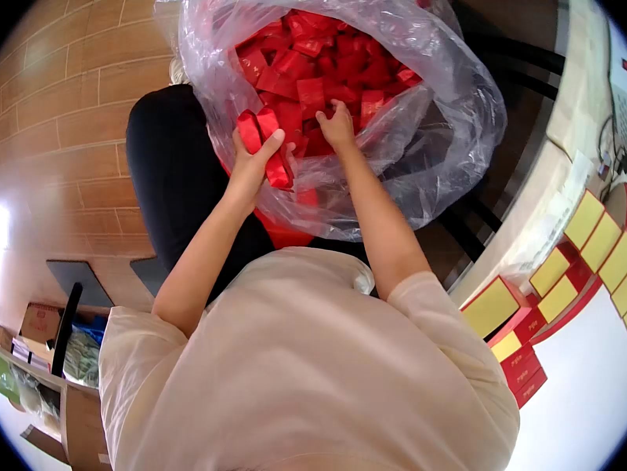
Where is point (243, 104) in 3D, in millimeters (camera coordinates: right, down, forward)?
(-122, -227, 362)

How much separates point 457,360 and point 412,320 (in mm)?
67

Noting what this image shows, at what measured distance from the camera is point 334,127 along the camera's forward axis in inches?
16.03

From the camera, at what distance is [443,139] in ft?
1.327

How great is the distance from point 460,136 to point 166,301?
55.9 centimetres

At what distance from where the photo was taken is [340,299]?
0.896 ft

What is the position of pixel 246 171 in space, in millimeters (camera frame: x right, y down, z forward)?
(-86, -82, 294)

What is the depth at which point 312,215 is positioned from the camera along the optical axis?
443 millimetres

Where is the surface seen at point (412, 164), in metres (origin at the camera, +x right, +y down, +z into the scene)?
(0.204, -0.145, 0.452)

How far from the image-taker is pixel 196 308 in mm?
297

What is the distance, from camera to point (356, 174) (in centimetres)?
37.1

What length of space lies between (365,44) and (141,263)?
1.244 m

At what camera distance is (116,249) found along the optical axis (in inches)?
33.79

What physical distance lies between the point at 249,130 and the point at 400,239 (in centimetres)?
25.4

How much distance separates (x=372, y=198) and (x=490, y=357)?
266 millimetres

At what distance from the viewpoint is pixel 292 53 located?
392 mm

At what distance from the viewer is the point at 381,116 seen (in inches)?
18.86
